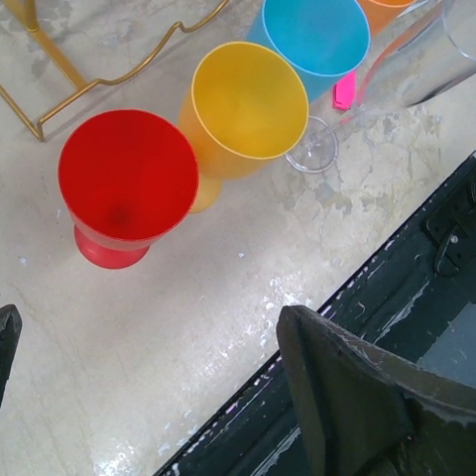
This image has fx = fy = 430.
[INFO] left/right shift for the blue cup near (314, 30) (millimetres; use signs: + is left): -119
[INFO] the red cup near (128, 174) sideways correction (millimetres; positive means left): 31
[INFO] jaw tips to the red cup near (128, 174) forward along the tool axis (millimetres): 171
